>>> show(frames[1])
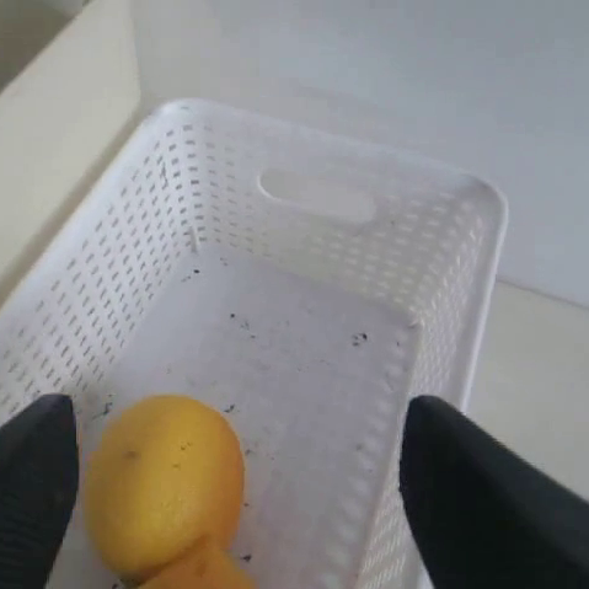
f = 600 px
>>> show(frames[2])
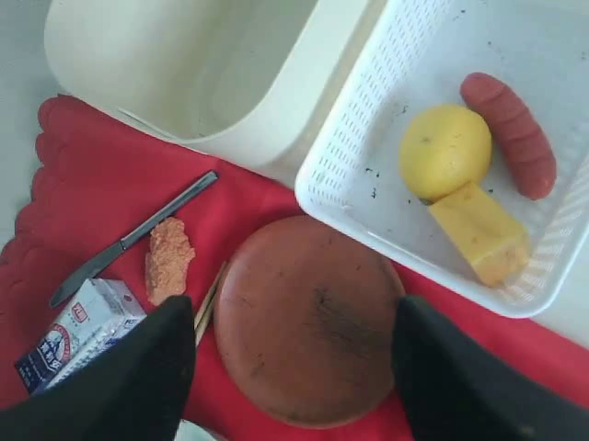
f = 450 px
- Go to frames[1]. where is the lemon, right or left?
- left
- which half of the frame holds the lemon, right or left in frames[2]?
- right
